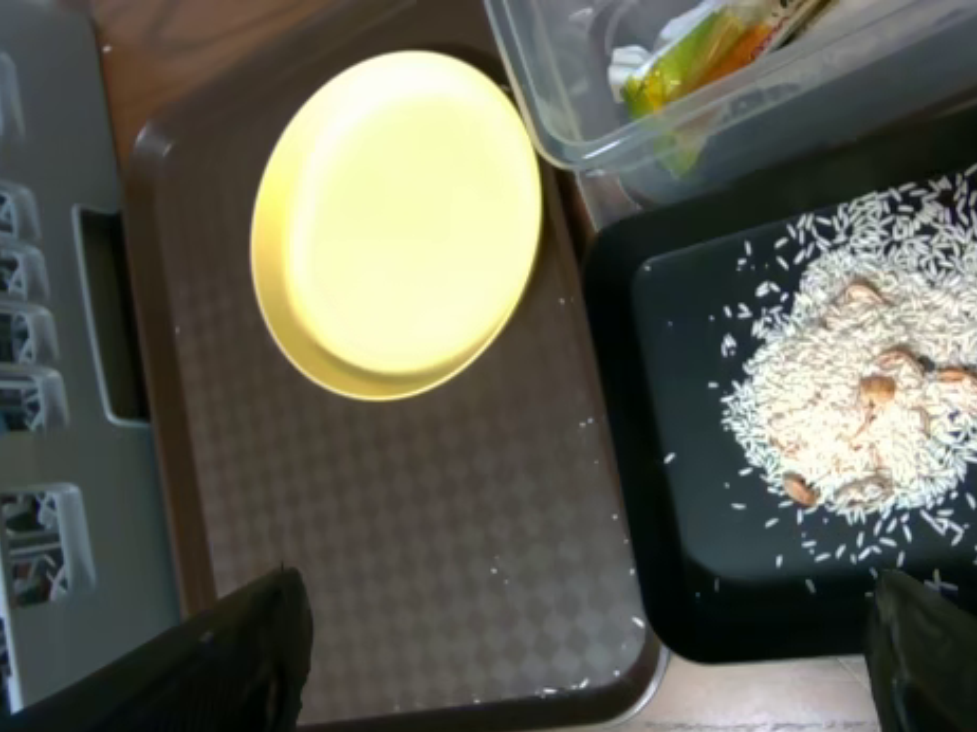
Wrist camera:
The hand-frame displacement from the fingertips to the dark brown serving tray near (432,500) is 8.0 cm left, 14.0 cm down and 23.3 cm forward.
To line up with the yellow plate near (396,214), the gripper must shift left.
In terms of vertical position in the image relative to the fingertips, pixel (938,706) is further down.
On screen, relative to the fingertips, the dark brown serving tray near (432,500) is higher.
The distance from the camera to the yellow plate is 37.9 cm.
